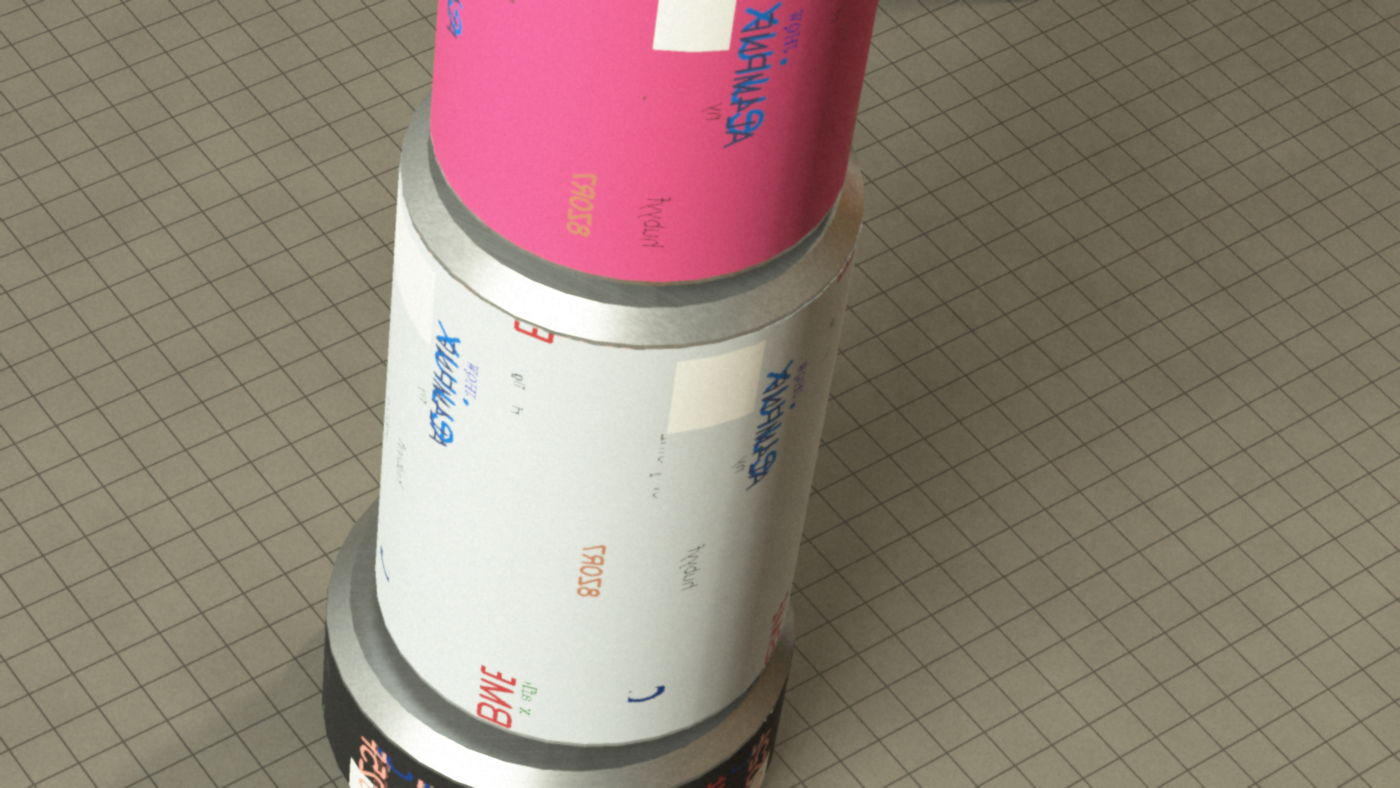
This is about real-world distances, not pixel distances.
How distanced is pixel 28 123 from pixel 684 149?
0.28m

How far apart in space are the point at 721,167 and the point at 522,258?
0.04m

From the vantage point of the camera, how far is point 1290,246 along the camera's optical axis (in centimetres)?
78.0

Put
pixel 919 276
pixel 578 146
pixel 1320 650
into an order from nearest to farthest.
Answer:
pixel 578 146 → pixel 1320 650 → pixel 919 276

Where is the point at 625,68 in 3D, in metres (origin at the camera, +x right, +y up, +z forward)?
(-0.011, 0.046, 0.511)

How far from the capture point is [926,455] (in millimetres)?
728

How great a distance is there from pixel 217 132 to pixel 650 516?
0.748 feet

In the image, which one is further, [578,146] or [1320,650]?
[1320,650]

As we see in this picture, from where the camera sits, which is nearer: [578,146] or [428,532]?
[578,146]

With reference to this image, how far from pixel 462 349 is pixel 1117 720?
0.18m

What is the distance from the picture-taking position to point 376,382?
0.73 meters

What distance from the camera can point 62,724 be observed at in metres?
0.66

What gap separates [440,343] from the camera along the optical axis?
1.856 ft

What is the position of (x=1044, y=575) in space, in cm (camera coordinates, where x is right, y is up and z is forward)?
(6.8, -3.6, 71.0)

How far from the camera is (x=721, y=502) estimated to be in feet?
1.90

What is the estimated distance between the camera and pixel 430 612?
0.61 meters

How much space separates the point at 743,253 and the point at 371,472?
0.604ft

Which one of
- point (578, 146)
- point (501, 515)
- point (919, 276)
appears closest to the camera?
point (578, 146)

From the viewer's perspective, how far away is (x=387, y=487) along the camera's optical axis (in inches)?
24.11

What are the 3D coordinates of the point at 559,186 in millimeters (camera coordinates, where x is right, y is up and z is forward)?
(-21, 31, 532)

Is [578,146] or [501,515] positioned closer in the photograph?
[578,146]

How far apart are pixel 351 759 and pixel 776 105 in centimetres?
18.0

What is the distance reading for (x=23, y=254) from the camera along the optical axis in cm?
73.9
